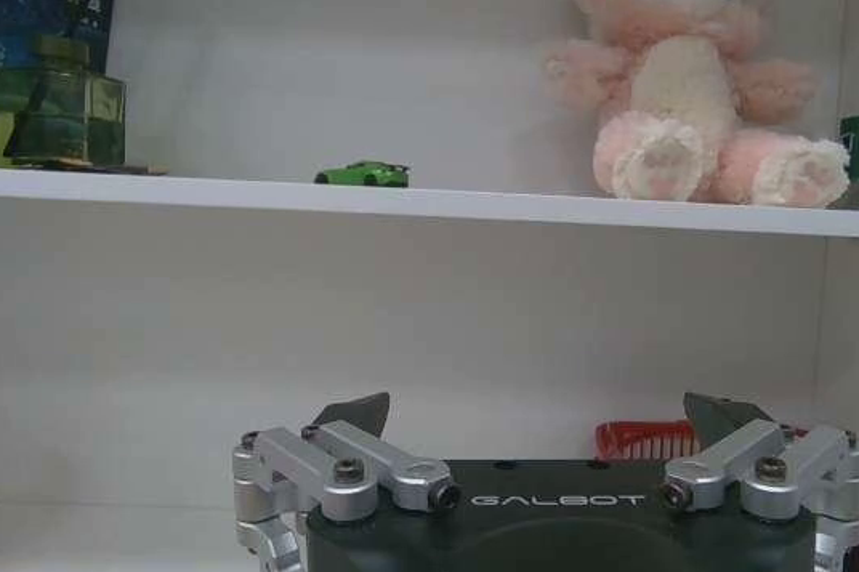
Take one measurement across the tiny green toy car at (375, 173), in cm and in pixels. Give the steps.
Actual span: about 7.5 cm
Endpoints: (320, 171), (408, 175)
Span in the image = sqrt((408 - 320)^2 + (175 - 171)^2) = 88 px
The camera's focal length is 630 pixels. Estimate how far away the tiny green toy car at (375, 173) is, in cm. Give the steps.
Distance = focal length * actual span / span in the image = 630 * 7.5 / 88 = 53.7 cm
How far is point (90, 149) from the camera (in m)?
0.524
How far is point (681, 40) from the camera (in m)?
0.556
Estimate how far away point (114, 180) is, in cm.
41.9
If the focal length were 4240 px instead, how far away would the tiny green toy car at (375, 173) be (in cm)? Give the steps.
Distance = focal length * actual span / span in the image = 4240 * 7.5 / 88 = 361.4 cm
